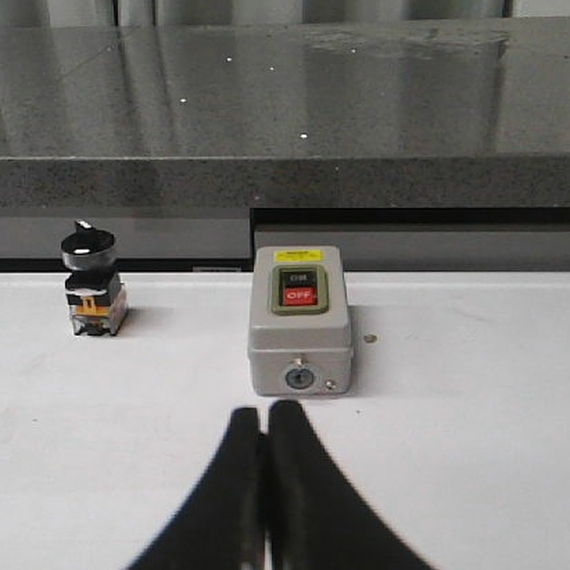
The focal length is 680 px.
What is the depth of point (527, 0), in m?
0.99
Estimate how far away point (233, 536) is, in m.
0.07
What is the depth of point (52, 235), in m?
0.53
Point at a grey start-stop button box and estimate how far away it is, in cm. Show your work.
Location: (300, 351)
Opposite edges: (250, 321), (350, 321)
Size in pixels = 350 - 250 = 100 px
Actual size: about 5.5 cm
Depth = focal length * actual size / size in pixels = 680 * 5.5 / 100 = 37.4 cm
